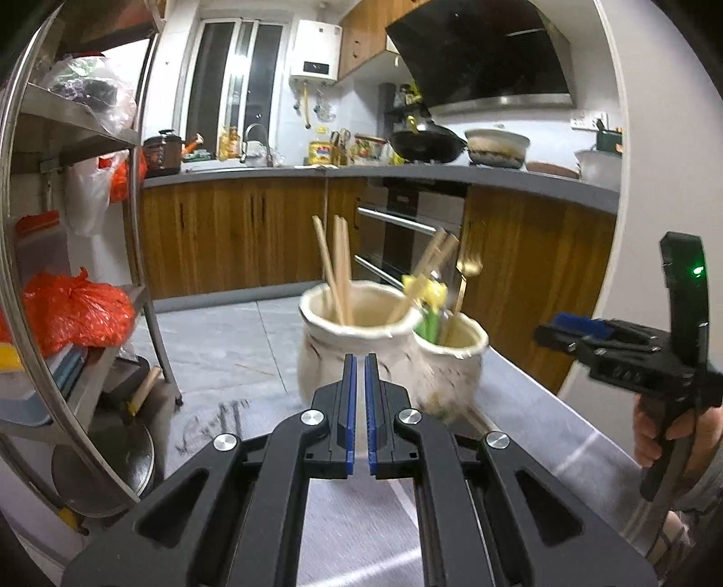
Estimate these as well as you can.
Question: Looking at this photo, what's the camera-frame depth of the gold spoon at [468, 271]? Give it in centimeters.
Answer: 27.5

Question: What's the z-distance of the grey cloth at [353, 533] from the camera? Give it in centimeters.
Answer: 14.4

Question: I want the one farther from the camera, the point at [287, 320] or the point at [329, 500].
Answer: point at [287, 320]

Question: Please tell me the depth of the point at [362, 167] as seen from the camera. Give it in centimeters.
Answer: 107.5

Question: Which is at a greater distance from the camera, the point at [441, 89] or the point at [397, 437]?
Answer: point at [441, 89]

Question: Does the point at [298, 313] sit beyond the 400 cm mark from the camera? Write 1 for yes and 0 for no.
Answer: 0

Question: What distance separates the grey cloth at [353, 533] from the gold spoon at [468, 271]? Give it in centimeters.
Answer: 26.3

